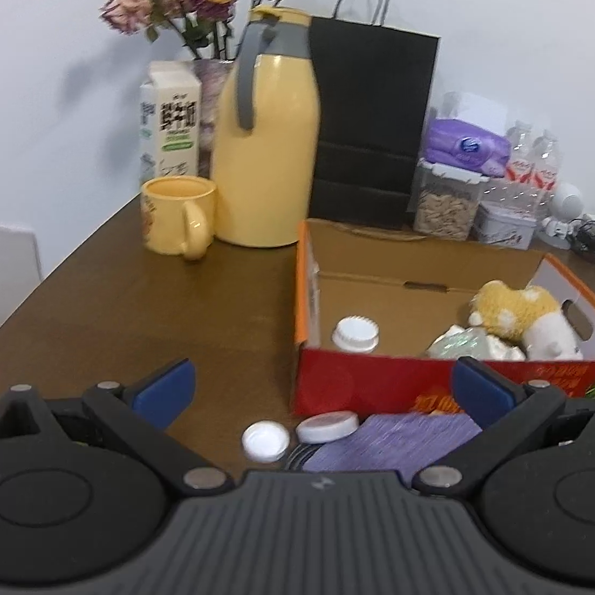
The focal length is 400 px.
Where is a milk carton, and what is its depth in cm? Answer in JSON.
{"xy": [171, 122], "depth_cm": 52.6}
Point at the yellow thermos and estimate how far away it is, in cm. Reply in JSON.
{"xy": [267, 143], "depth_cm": 46.8}
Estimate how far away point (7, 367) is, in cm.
26.0
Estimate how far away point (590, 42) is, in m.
0.605
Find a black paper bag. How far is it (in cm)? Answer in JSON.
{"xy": [370, 116], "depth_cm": 59.6}
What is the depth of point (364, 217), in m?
0.659
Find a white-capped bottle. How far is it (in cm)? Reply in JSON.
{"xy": [355, 332], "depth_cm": 36.3}
